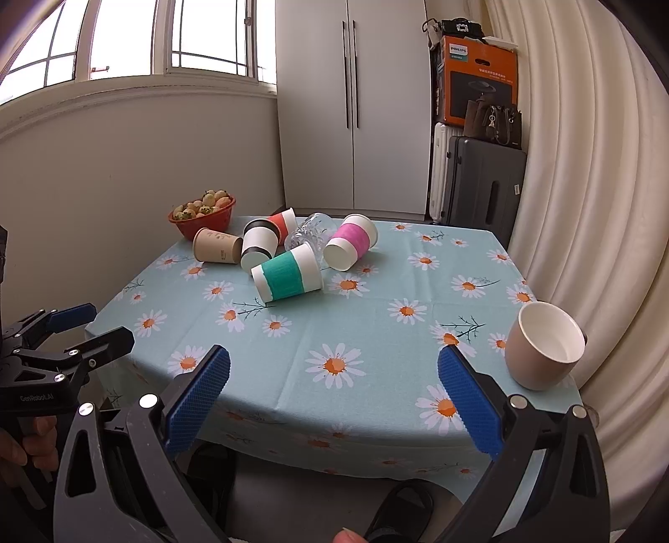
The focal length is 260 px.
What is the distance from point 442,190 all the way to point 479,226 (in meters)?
0.338

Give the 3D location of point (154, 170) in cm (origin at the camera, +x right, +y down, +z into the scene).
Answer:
(-63.1, -38.5, 70.0)

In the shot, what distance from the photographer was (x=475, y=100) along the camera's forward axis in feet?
3.106

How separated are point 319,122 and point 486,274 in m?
1.502

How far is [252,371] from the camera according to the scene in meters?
0.273

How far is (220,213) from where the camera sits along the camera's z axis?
0.549 metres

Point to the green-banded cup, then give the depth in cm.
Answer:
(287, 278), 35.1 cm

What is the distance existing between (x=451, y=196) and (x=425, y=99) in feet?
2.236

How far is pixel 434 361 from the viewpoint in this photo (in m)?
0.274

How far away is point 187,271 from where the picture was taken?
0.464 metres

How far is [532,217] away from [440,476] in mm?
1158

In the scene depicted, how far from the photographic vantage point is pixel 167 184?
77.6 cm

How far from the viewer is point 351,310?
357 millimetres

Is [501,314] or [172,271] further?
[172,271]

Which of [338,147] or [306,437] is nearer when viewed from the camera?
[306,437]

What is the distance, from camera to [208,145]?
0.960 metres

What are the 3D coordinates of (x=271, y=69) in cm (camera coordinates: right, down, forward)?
(-41.2, -142.5, 129.1)

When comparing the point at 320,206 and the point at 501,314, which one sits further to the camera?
the point at 320,206
